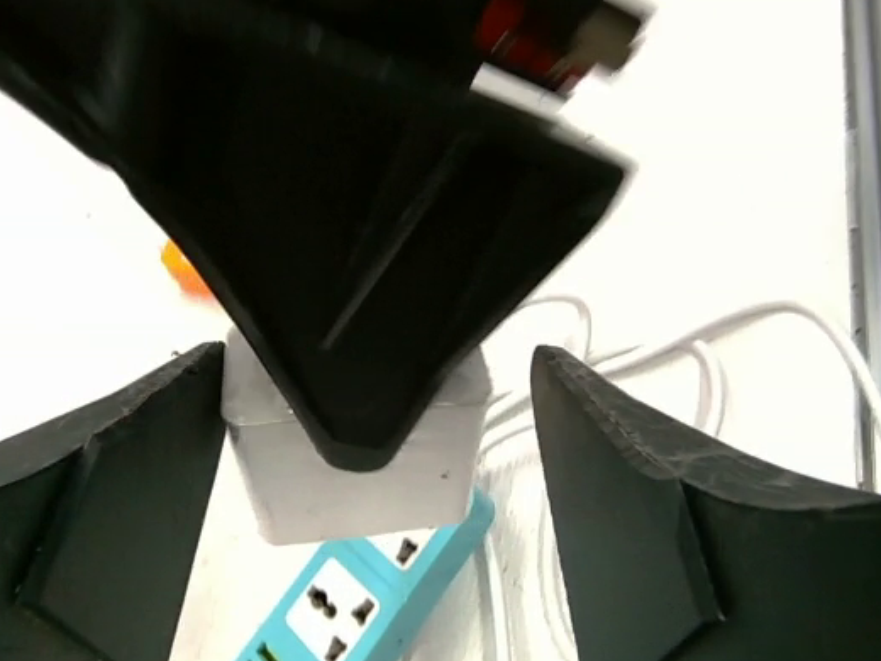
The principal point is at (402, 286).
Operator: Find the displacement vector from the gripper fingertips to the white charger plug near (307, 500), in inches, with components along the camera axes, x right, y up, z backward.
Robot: [-0.6, -1.2, 0.0]
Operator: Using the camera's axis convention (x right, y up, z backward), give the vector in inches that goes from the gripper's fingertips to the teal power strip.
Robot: [-0.4, -4.6, -5.3]
